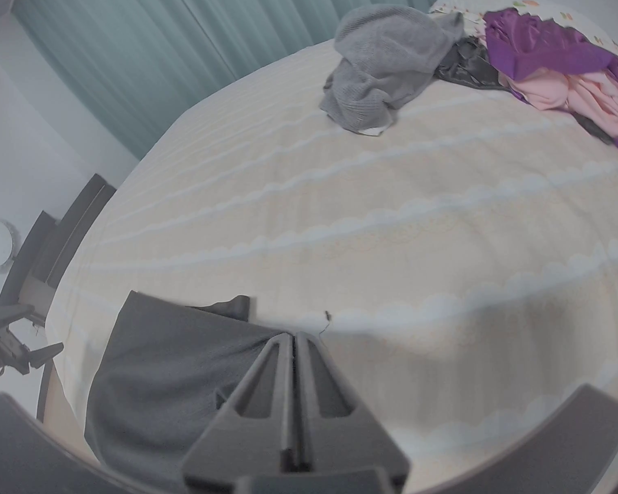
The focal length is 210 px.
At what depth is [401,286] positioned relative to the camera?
13.6 cm

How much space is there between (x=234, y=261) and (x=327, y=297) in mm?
104

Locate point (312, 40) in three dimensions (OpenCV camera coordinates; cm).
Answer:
(5.4, -122.3, 91.7)

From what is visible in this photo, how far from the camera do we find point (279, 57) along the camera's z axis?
102.0 centimetres

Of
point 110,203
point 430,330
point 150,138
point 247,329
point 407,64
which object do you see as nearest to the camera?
point 430,330

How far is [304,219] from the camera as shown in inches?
7.71

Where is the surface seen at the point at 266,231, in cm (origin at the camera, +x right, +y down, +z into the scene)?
(-4.2, -1.5, 20.7)

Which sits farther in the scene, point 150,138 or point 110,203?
point 150,138

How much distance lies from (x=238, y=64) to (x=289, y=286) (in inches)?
62.45

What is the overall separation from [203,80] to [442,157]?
1722 mm

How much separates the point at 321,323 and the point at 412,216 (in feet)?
0.343

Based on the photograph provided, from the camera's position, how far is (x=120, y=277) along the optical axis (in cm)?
28.9

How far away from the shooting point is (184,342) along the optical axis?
0.154m

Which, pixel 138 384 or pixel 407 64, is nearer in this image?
pixel 138 384

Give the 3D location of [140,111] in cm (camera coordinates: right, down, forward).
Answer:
(-151.2, -121.1, 131.1)

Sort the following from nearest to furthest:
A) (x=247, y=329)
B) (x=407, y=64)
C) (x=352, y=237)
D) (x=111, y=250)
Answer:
(x=247, y=329), (x=352, y=237), (x=407, y=64), (x=111, y=250)

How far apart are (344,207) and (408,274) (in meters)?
0.080

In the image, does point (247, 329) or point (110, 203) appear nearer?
point (247, 329)

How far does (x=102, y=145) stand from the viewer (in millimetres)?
1430

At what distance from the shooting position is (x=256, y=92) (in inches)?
21.27

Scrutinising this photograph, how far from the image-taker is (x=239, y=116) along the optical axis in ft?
1.495

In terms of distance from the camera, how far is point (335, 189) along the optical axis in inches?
7.86

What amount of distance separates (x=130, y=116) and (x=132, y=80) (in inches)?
15.81
